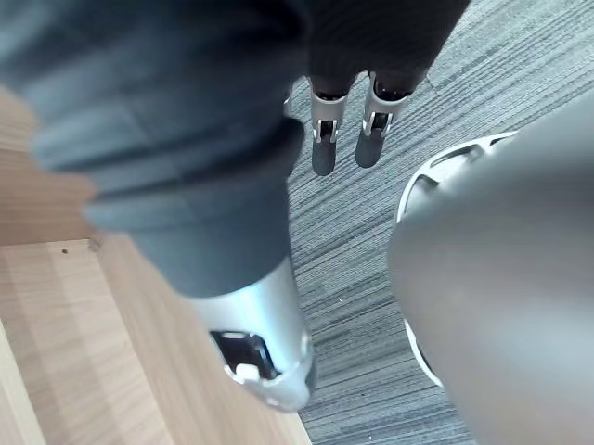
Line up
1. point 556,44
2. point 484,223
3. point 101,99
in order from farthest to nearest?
point 556,44 → point 484,223 → point 101,99

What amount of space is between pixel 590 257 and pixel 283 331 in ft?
0.208

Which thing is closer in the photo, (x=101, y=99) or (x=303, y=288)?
(x=101, y=99)

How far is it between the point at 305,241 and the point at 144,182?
1.899 ft

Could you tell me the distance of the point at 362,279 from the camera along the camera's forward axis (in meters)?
0.581

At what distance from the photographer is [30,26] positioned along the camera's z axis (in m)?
0.031

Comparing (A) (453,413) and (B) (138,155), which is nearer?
(B) (138,155)

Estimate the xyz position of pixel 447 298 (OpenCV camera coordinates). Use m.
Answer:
(0.038, 0.015, 0.067)

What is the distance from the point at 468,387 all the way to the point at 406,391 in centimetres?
60.4

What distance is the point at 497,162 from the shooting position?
0.301ft

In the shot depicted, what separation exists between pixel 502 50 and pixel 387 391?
0.660 meters

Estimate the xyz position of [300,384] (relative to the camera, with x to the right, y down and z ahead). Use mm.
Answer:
(3, 47, 86)

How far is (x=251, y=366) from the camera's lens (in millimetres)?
78

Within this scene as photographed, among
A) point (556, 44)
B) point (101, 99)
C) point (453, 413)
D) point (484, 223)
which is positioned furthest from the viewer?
point (453, 413)

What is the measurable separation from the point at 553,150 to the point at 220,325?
0.100m

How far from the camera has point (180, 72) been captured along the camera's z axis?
3.7 cm

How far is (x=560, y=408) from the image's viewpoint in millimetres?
69

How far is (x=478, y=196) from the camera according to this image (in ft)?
0.213

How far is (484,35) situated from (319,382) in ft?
2.434

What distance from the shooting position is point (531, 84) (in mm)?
444

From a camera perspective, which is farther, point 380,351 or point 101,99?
point 380,351

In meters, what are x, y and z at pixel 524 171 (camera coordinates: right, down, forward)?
(0.053, -0.014, 0.062)

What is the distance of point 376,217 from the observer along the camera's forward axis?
0.559 m
